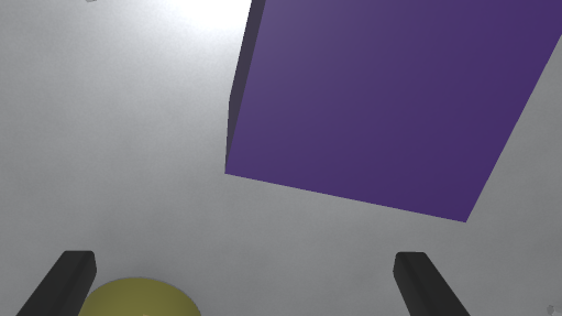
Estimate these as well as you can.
am I lined up on the block at (388, 48) to within 2.5cm
(Y/N) N
Can you tell me the distance from the gripper's fingers to the spot at pixel (509, 158)? No need to be exact. Tell me briefly. 12cm, roughly.
Distance from the jaw tips to the spot at pixel (211, 156) along the approach axis? No need to be exact. Tell me briefly. 7cm in the pointing direction.
Should you shift left or right to be lined up with the spot at pixel (211, 156)? Tell me briefly. I'm going with left.
Is the spot at pixel (134, 65) right of the gripper or left of it? Tell me briefly. Looks like left.
In the wrist camera's image, what's the vertical gap between the spot at pixel (134, 65) and the gripper's pointing direction? No need to be exact. Tell me briefly. Moving 3cm up aligns it.
If I'm looking through this camera, how far away is the block at (388, 48)? No need to be exact. Tell me briefly. The block at (388, 48) sits about 9cm away.
After going 3cm forward, am I still short of the spot at pixel (134, 65)? (Y/N) Y
